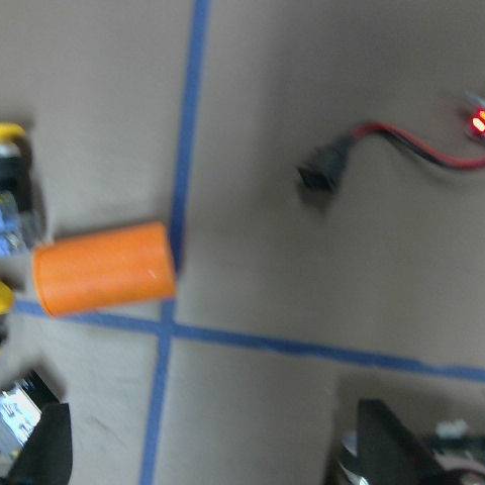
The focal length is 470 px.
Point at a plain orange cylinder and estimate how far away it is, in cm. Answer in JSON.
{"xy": [120, 267], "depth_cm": 27.8}
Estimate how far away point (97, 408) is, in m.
0.335
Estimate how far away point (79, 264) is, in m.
0.280
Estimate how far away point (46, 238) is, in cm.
31.8
